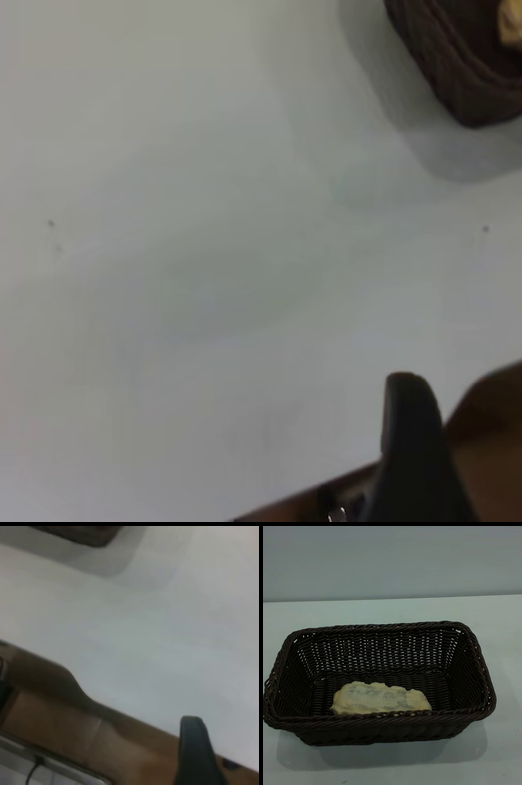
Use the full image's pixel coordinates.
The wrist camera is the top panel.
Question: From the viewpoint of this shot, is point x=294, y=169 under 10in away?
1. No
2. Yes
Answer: 1

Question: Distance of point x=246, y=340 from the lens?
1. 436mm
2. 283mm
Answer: 1

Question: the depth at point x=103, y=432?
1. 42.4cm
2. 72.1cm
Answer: 1

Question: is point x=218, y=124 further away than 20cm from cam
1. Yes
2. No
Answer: 1

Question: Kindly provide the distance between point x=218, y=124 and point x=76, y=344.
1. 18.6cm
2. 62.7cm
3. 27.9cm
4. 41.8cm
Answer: 1

